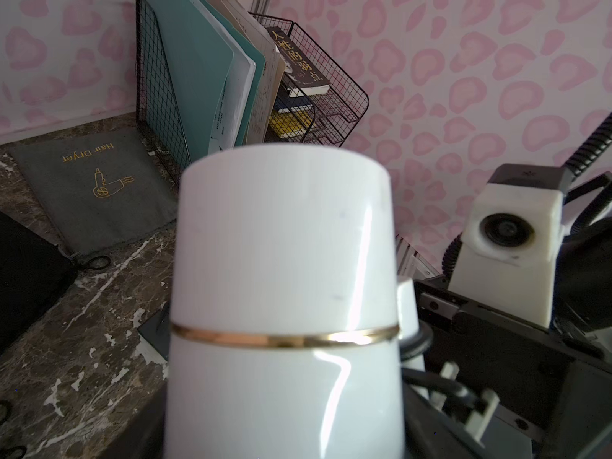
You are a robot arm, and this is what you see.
The real-world distance between pixel (x=445, y=428) and the grey pouch @ (x=94, y=191) is approximately 57.2cm.
The grey pouch @ (x=94, y=191) sits 43.6cm from the camera.
The distance from the camera to pixel (x=370, y=122) comes out to 77.0cm.
The additional distance from the camera to pixel (x=584, y=125), beyond pixel (x=263, y=82), is 16.6cm.
From the lens, pixel (x=233, y=83) is about 37.9cm away.
The 3D distance between pixel (x=316, y=18) and pixel (x=370, y=122) comes to 30.9cm.
